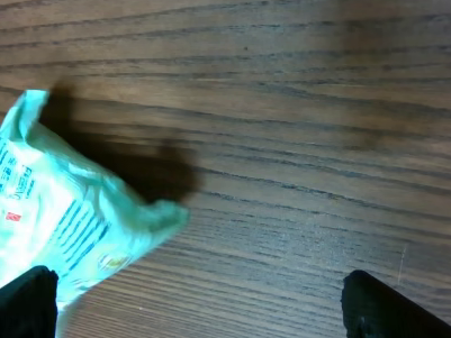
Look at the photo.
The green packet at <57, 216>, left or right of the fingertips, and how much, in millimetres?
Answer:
Something like 53 mm left.
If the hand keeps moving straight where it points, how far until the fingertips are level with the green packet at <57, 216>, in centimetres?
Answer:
Approximately 3.6 cm.
